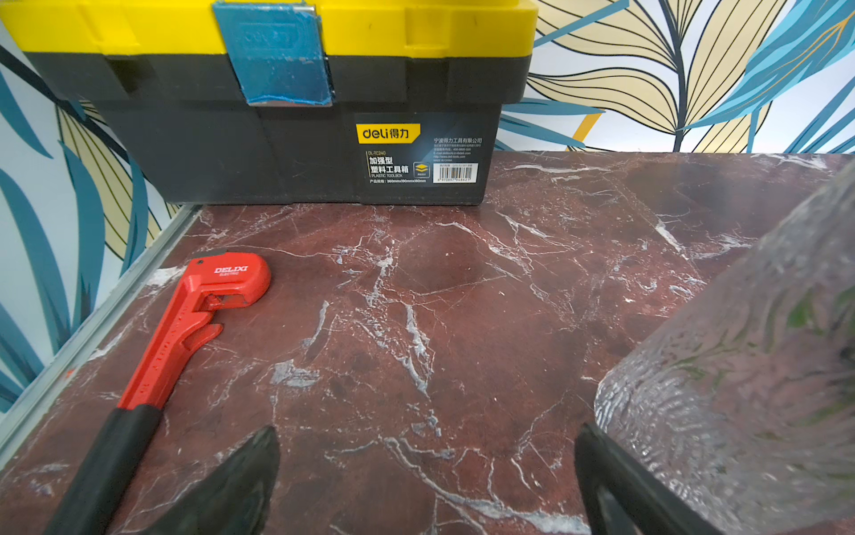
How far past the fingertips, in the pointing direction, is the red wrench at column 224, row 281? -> 128 mm
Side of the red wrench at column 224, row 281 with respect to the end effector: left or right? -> Left
